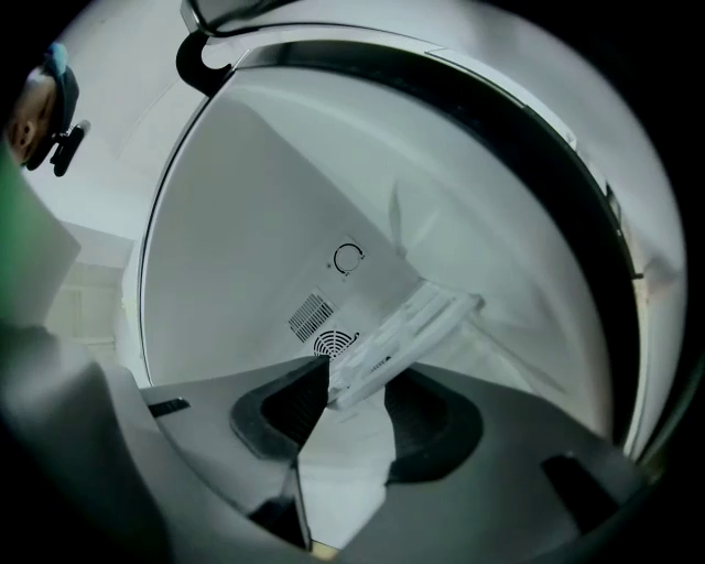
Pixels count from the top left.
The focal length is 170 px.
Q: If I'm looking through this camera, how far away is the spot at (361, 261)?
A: Approx. 9.1 in.
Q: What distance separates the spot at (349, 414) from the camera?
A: Approx. 9.9 in.
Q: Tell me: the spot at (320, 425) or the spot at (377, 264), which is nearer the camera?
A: The spot at (377, 264).
